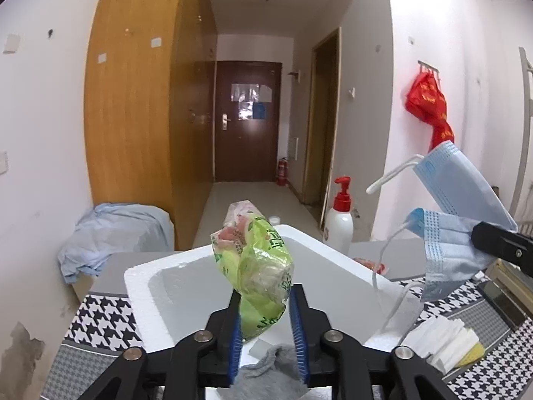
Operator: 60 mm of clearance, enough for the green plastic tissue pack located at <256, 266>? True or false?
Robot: true
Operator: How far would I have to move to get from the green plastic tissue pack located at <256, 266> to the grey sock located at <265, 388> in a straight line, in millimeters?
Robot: 184 mm
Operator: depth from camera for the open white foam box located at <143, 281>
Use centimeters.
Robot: 16 cm
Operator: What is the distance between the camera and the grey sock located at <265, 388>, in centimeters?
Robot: 21 cm
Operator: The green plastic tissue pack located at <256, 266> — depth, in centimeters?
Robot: 11 cm
